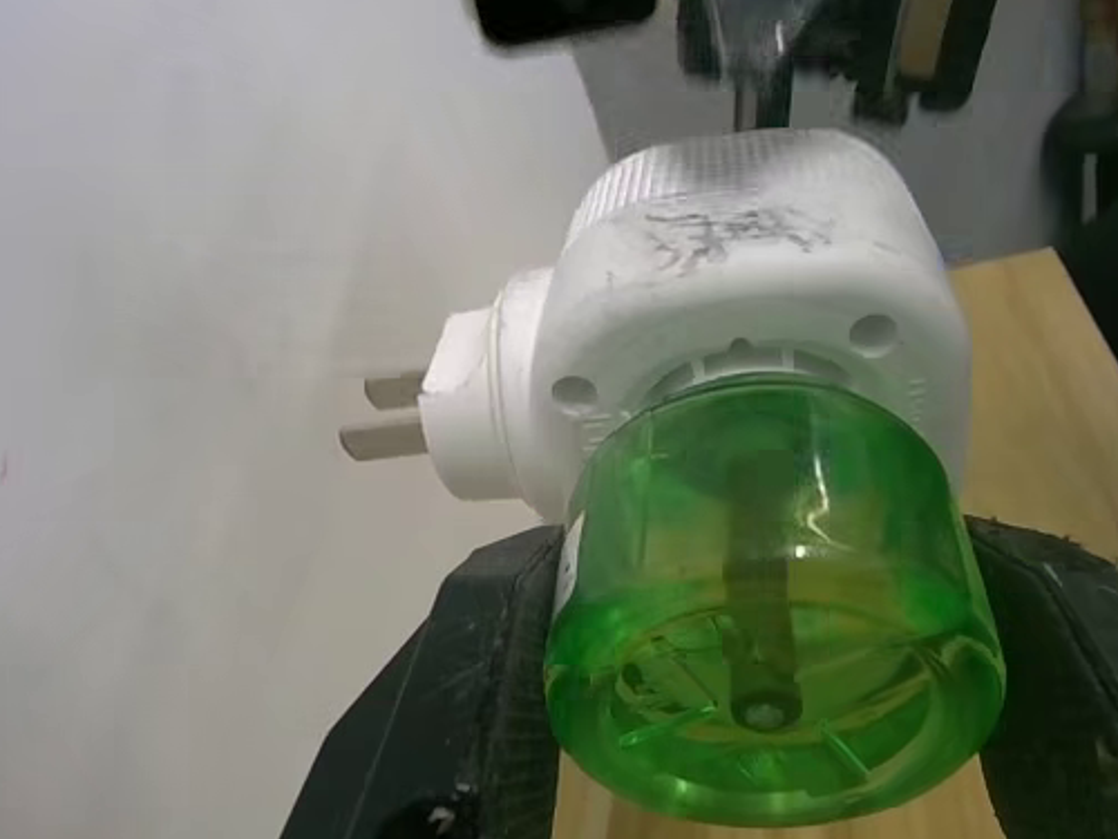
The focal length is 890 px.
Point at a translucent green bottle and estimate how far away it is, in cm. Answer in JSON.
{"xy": [772, 652], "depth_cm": 7.5}
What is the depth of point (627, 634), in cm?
7.4
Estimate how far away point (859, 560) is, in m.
0.071
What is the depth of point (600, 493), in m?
0.085
